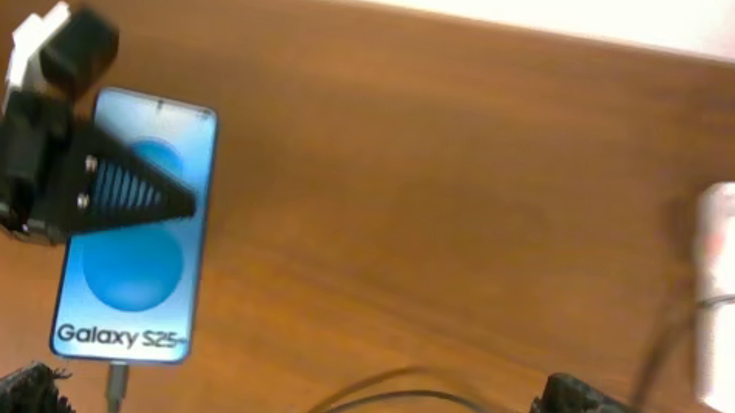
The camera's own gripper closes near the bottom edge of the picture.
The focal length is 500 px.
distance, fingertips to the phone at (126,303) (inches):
8.5
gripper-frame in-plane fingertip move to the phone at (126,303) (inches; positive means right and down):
(-4.0, 3.8)
